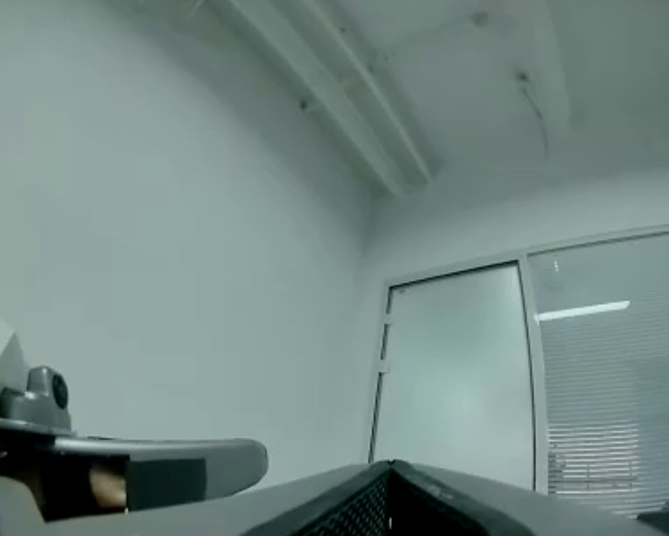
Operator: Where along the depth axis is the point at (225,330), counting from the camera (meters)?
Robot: About 1.25 m from the camera.
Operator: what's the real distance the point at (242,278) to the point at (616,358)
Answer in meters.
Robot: That's roughly 1.87 m.
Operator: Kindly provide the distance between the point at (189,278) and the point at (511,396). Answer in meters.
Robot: The distance is about 1.62 m.
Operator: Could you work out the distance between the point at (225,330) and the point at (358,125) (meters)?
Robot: Somewhere around 1.74 m.
